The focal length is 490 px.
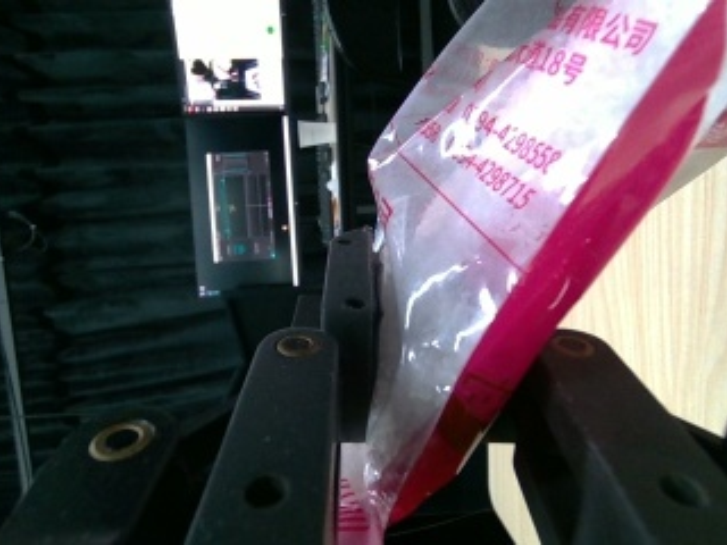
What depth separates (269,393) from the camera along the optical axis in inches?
2.57

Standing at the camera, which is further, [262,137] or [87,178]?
[87,178]

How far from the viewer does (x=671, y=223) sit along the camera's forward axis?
278mm

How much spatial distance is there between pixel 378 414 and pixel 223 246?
1.70 metres

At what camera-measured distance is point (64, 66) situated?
1.89 m

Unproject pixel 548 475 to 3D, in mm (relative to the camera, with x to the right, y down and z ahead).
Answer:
(27, 29, 71)

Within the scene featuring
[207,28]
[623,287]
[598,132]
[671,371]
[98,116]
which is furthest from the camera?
[98,116]

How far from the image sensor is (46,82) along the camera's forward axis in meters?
1.90

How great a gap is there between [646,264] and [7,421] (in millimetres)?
2526

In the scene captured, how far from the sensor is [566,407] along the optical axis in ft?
0.21

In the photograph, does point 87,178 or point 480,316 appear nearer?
point 480,316

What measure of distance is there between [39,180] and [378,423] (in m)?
2.29

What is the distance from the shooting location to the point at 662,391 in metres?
0.29

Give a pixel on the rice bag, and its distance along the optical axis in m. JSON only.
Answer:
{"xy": [530, 228], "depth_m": 0.067}

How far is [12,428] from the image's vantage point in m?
2.09

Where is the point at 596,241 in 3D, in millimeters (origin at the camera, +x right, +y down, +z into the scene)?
(31, -4, 64)

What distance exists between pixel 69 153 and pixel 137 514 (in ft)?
7.39

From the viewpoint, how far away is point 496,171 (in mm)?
77
